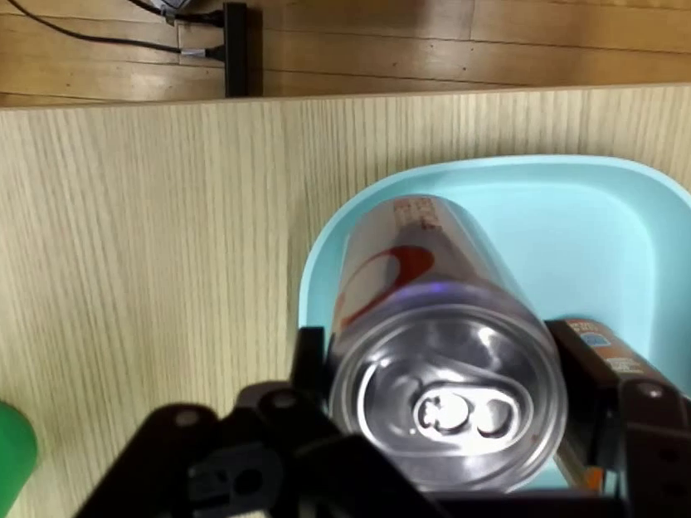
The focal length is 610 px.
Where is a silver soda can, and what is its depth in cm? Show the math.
Location: (450, 387)
Edge pixels: (331, 344), (553, 344)
Size in pixels = 553 - 331 = 222 px
True size ≈ 5.1 cm
Depth = focal length × true size / size in pixels = 610 × 5.1 / 222 = 14.0 cm
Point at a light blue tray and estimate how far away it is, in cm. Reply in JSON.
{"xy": [600, 233], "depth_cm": 28.4}
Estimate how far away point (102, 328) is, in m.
0.311
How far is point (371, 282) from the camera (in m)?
0.157
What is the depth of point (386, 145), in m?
0.277
